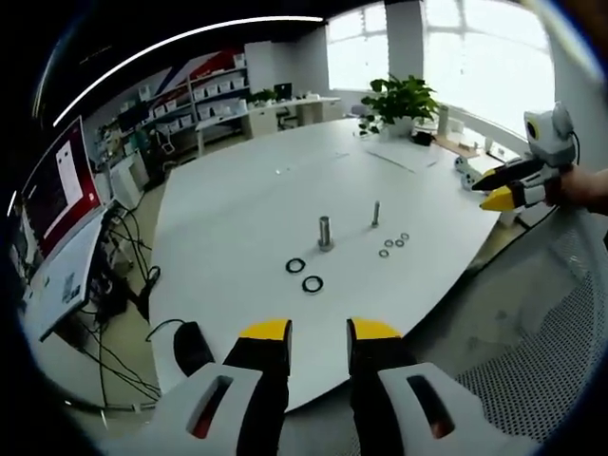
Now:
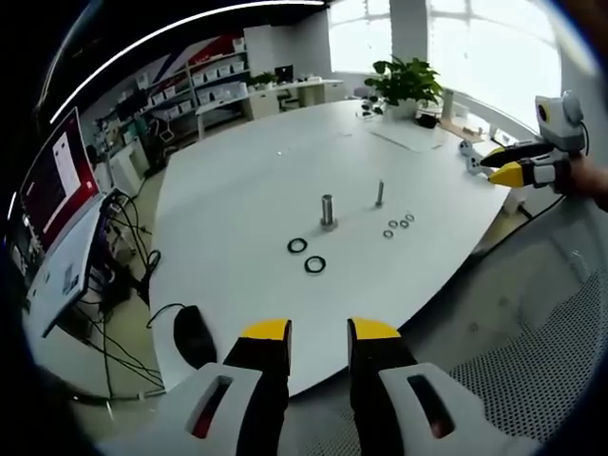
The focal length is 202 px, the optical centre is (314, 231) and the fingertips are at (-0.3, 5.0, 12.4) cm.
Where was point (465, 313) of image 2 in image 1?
[461, 329]
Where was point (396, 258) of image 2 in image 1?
[391, 277]
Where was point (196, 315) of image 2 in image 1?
[196, 331]
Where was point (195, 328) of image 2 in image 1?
[195, 343]
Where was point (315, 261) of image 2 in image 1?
[312, 281]
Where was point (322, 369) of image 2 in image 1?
[323, 382]
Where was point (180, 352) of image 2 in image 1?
[181, 367]
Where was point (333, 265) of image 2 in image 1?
[331, 284]
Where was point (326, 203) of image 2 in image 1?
[323, 225]
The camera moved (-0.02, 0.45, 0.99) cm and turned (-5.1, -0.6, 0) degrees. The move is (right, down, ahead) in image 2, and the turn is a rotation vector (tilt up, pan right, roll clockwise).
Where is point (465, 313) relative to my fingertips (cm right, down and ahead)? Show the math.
In image 1: (461, 329)
Lens distortion: too large to triangulate
Estimated depth ≈ 22.9 cm
Right of the camera ≈ 23.3 cm
Down from the camera ≈ 12.7 cm
From the fingertips = (right, down, depth) - fingertips = (23.3, 12.7, 22.9) - (-0.3, 5.0, 12.4) = (23.6, 7.7, 10.5) cm
Would closing now pinch that exact spot? no
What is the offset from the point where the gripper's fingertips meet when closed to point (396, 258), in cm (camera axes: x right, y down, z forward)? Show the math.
In image 1: (391, 277)
Lens distortion: small
Corrected for the turn = (391, 277) rotated by (5.1, 0.6, 0) degrees = (392, 259)
Parallax in x = 392 - 396 = -4 px, too small to triangulate
Estimated depth ≈ 31.4 cm
Right of the camera ≈ 13.6 cm
Down from the camera ≈ 4.5 cm
From the fingertips = (right, down, depth) - fingertips = (13.6, 4.5, 31.4) - (-0.3, 5.0, 12.4) = (13.9, -0.5, 19.0) cm
Would closing now pinch that exact spot? no
